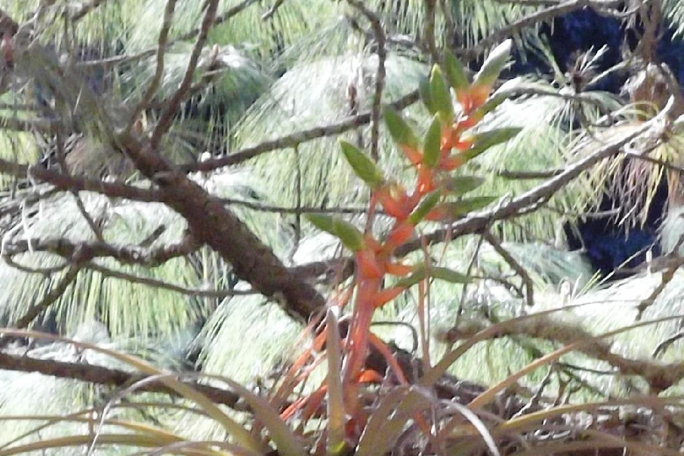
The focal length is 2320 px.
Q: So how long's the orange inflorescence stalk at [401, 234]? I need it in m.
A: 0.29m
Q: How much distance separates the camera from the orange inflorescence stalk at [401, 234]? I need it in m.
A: 1.90m
